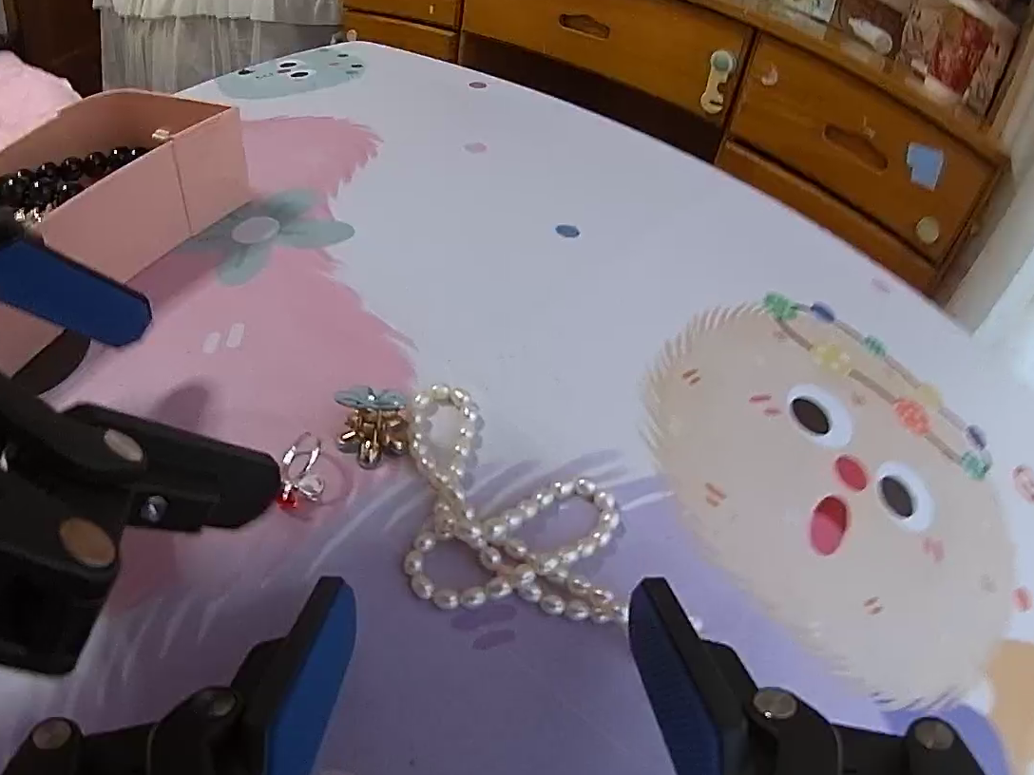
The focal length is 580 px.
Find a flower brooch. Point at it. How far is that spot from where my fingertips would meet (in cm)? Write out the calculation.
Where the fingertips would meet: at (497, 597), depth ≈ 12.9 cm
Flower brooch: at (376, 429), depth ≈ 16.4 cm
Ahead = object depth - fingertip depth = 16.4 - 12.9 = 3.5 cm
Right of the fingertips ≈ -3.4 cm
Down from the fingertips ≈ -3.9 cm
Total distance = √(ahead² + right² + down²) = √(3.5² + (-3.4)² + (-3.9)²) = 6.2 cm
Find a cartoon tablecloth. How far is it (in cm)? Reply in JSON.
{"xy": [585, 277], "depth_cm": 22.5}
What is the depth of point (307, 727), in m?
0.081
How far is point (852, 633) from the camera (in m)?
0.142
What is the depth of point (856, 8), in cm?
73.1
